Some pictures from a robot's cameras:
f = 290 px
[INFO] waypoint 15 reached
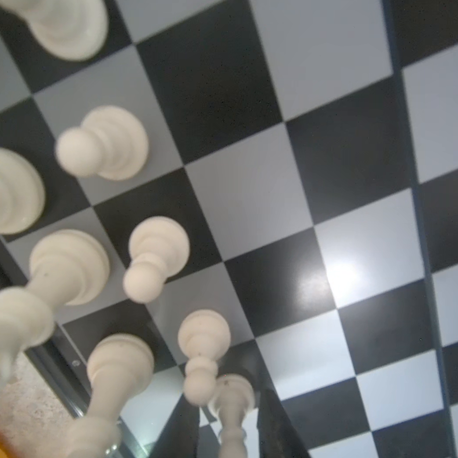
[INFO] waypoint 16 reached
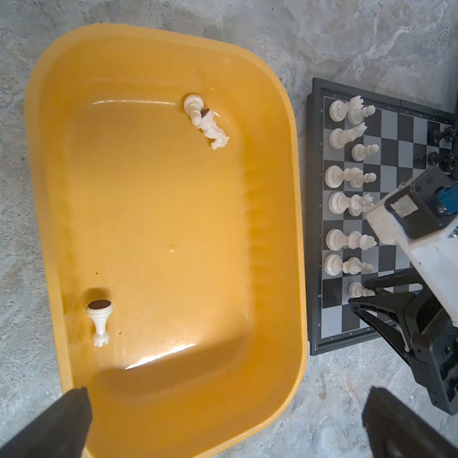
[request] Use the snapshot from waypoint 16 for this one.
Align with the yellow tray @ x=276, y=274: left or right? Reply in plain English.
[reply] right
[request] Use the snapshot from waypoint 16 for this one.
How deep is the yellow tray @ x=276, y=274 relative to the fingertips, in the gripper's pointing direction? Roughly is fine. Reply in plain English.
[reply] Roughly 6 inches ahead of the tips.
